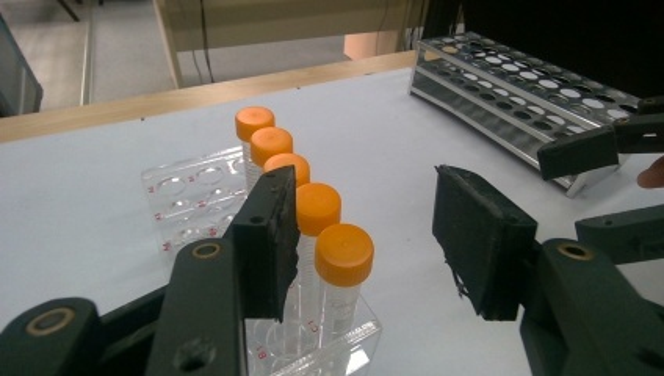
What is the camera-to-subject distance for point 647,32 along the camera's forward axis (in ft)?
2.650

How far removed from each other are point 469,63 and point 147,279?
15.04 inches

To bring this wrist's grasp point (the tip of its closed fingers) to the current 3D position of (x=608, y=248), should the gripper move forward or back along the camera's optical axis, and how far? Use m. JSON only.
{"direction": "forward", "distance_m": 0.035}

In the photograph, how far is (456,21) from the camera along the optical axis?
1426mm

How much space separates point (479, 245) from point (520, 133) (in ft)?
1.109

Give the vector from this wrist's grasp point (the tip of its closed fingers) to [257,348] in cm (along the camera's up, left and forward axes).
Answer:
(-6.5, 4.1, 3.0)

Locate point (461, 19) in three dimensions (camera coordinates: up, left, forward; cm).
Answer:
(71.6, -54.9, 143.5)

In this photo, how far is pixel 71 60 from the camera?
6.867 ft

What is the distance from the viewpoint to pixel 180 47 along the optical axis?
1411 mm

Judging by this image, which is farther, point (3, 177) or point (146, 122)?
point (146, 122)

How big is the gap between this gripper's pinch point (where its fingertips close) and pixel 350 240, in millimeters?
20

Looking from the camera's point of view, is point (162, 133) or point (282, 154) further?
point (162, 133)

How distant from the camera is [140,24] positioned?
2.663 m

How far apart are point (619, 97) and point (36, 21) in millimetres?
3599

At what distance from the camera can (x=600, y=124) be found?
293 mm

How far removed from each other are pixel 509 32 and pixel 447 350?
1.308 metres

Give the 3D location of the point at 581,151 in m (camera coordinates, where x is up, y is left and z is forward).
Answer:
(0.022, -0.145, 0.196)

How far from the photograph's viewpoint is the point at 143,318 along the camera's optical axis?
0.067m

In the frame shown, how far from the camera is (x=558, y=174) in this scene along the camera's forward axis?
0.206 metres

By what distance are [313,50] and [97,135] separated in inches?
88.00

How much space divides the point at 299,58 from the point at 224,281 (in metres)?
2.384

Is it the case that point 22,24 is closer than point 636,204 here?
No

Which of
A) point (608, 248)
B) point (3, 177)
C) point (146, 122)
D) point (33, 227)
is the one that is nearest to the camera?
point (608, 248)

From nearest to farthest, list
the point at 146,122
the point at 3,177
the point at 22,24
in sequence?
1. the point at 3,177
2. the point at 146,122
3. the point at 22,24

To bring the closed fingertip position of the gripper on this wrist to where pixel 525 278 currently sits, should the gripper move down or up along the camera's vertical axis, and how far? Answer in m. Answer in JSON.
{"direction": "down", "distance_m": 0.018}

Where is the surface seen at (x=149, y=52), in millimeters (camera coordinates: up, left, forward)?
(905, 1215, 2251)

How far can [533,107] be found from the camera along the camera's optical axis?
0.351m
